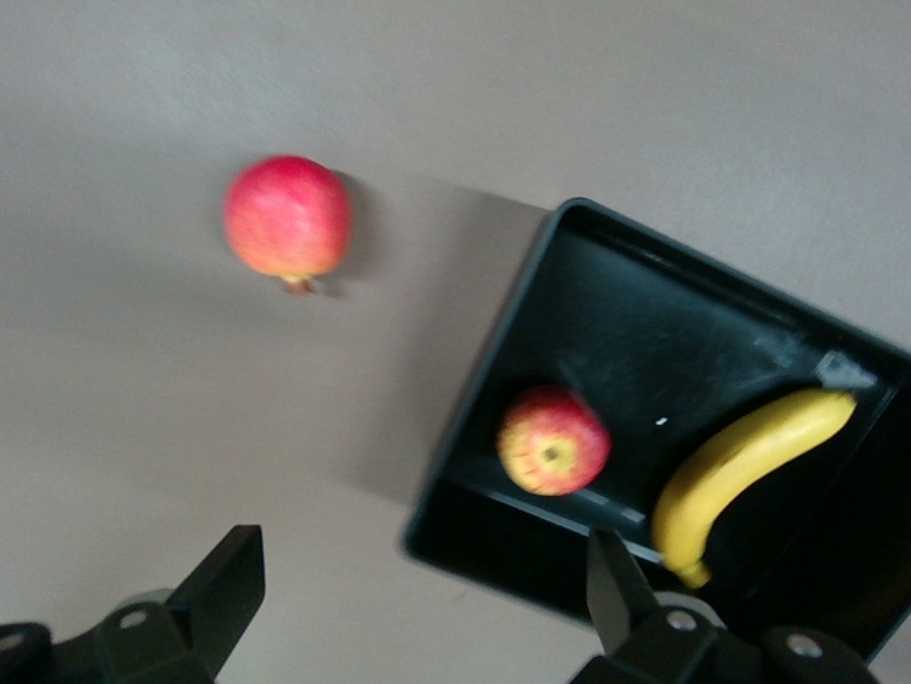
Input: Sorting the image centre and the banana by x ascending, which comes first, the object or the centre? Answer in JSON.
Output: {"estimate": "the centre"}
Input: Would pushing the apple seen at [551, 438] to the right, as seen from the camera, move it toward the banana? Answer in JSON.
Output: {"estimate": "yes"}
